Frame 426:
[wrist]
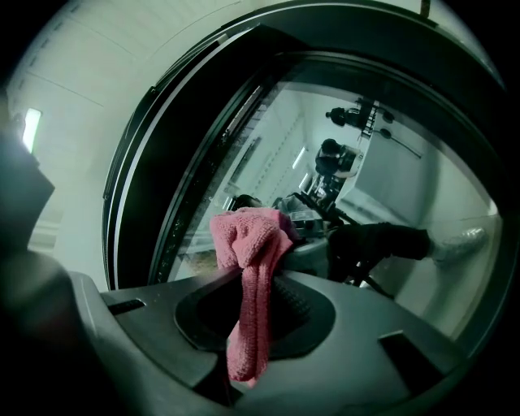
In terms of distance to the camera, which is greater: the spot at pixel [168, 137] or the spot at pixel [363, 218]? the spot at pixel [363, 218]
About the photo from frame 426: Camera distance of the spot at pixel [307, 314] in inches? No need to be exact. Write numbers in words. two inches
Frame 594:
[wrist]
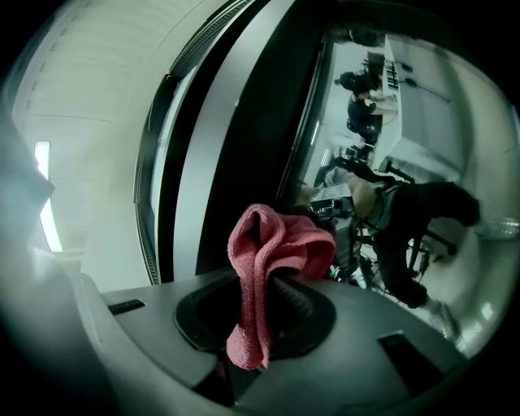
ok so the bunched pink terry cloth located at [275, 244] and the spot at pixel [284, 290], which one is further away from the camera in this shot the bunched pink terry cloth located at [275, 244]
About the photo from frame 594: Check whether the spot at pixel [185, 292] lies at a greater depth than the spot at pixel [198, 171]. no
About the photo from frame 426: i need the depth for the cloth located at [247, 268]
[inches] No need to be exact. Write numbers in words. three inches
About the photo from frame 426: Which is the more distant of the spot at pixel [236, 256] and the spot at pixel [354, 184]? the spot at pixel [354, 184]
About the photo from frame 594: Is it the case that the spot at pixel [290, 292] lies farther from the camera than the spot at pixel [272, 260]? no
